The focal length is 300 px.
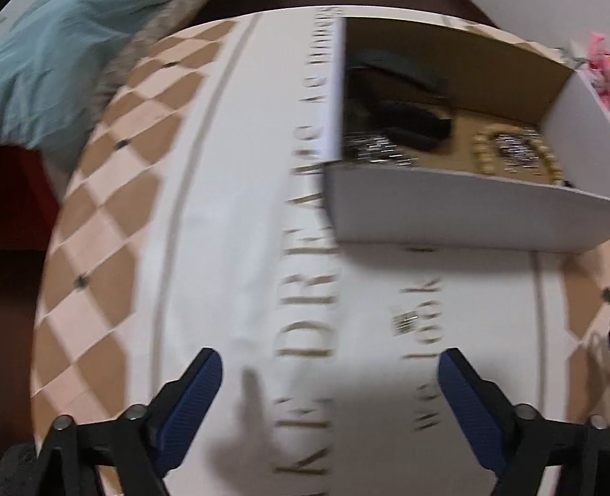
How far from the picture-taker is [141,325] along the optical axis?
0.501ft

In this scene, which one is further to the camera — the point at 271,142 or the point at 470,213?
the point at 271,142

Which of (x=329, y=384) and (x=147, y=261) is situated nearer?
(x=329, y=384)

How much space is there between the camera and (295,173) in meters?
0.18

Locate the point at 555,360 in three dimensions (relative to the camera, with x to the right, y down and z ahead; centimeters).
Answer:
(14.6, 6.3, 11.5)

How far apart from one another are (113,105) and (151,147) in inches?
4.81

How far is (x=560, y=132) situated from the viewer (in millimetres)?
144

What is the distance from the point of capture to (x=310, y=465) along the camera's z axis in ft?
0.38

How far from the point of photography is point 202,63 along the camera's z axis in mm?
241

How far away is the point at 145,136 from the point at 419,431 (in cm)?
28.2

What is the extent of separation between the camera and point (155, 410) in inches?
2.67

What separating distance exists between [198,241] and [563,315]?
0.23m

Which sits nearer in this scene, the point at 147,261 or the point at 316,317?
the point at 316,317

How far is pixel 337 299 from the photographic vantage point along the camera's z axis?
0.15 meters

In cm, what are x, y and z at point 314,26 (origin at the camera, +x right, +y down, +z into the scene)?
(0.4, -23.4, 24.5)

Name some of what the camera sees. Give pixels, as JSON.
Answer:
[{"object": "beaded bracelet", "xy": [512, 152]}]

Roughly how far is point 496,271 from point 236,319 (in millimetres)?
146

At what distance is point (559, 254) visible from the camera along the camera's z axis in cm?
13.7
